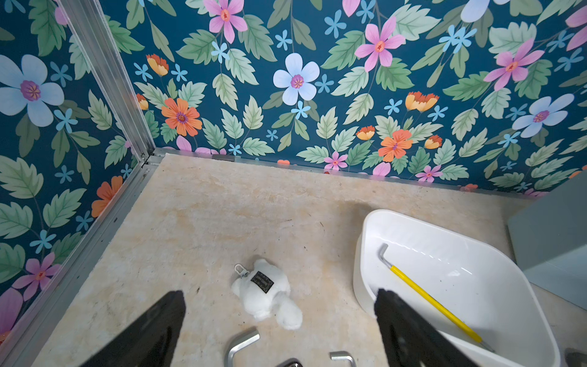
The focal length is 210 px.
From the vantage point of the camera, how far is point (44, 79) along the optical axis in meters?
0.301

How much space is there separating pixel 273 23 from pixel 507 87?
1.440 feet

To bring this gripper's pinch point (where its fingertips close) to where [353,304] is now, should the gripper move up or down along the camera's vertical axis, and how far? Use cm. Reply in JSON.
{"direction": "down", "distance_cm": 12.5}

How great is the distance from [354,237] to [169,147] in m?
0.481

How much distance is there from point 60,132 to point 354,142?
0.542 m

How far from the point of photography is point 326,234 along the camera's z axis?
15.61 inches

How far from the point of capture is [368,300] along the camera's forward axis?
11.11 inches

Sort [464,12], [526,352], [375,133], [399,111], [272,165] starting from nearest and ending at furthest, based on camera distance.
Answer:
[526,352]
[464,12]
[399,111]
[375,133]
[272,165]

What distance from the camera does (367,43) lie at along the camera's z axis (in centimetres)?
34.7

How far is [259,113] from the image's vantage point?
0.440 metres

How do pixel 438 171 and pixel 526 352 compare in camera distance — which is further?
pixel 438 171

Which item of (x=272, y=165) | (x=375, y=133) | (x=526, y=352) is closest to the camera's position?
(x=526, y=352)

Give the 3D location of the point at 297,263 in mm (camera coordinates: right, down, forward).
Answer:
(22, 127, 351)

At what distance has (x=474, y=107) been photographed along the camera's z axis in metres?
0.405

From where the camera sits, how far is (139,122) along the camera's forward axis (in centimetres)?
46.2

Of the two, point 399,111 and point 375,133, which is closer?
point 399,111

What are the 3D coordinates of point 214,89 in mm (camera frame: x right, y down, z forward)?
(-141, -180, 412)

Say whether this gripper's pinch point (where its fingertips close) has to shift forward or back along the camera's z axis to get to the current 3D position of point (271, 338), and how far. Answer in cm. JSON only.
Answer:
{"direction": "forward", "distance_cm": 18.5}

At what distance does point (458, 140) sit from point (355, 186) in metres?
0.239

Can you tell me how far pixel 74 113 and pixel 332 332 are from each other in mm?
530

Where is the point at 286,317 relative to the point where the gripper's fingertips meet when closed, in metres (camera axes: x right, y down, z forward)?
(0.003, 0.107, 0.162)

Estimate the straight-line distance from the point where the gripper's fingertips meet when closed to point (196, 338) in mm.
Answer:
253

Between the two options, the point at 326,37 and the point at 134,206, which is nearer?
the point at 326,37

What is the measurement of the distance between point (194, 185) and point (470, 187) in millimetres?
691

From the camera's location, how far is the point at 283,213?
16.48 inches

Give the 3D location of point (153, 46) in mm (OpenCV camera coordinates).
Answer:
(-237, -234, 369)

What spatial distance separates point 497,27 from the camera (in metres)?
0.320
